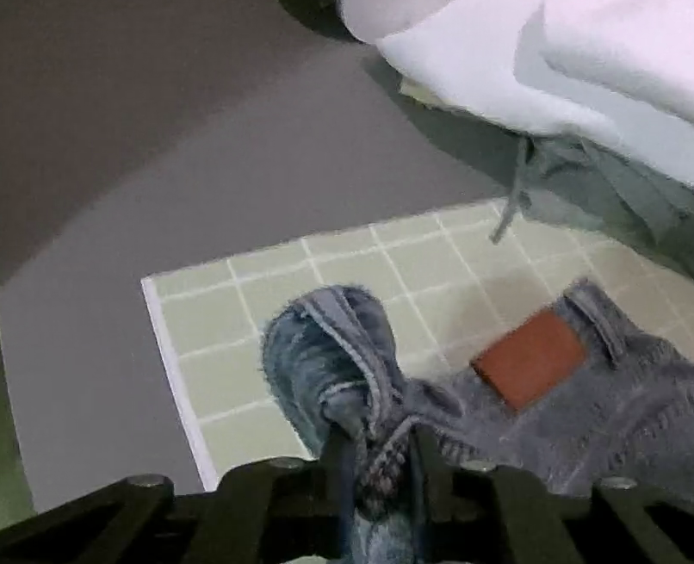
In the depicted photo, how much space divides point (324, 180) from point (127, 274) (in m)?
0.14

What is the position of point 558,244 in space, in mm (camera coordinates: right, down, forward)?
(147, -26, 427)

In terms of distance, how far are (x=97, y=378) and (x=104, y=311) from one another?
0.04 m

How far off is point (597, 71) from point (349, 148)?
0.18 m

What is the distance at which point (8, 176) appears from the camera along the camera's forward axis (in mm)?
378

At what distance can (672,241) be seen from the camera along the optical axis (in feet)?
1.43

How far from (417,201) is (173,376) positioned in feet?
0.65

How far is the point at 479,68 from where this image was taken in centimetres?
42.1

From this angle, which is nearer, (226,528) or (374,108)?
(226,528)

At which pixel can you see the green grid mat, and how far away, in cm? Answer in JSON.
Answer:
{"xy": [245, 312], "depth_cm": 35.7}

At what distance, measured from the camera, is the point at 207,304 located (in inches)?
13.99

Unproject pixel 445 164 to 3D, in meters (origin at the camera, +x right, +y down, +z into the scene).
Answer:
(0.070, -0.084, 0.449)

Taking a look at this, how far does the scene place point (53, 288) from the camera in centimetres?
34.3

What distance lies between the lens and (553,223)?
17.13 inches

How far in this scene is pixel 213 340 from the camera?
0.34m

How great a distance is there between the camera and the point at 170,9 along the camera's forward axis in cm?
49.7

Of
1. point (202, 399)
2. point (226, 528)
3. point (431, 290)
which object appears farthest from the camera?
point (431, 290)

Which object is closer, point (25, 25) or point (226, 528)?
point (226, 528)
